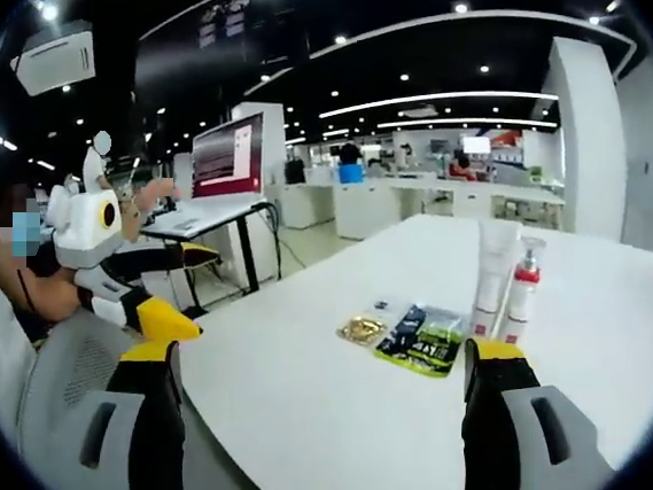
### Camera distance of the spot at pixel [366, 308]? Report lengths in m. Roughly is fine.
0.44

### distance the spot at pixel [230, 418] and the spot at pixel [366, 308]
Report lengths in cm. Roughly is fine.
31

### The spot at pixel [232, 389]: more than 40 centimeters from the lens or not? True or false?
false

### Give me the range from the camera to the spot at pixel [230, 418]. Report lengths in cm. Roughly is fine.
22

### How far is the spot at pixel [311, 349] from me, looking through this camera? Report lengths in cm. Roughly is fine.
35

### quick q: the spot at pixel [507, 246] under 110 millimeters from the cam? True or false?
false

